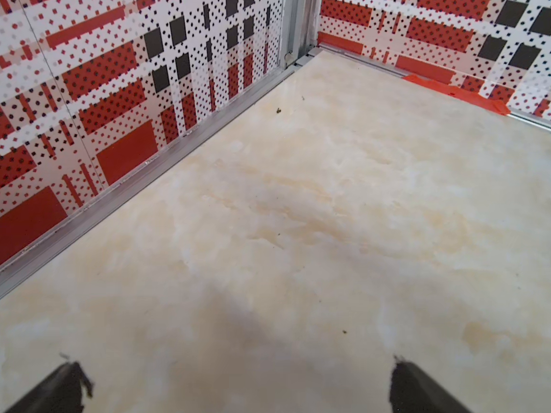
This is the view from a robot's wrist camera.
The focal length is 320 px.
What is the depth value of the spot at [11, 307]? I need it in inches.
7.6 inches
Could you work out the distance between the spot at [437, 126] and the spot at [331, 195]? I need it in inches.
5.7 inches
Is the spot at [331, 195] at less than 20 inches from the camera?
yep
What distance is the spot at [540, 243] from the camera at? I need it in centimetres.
26.3 centimetres
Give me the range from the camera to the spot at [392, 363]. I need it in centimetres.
20.0 centimetres
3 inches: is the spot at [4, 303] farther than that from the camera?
yep
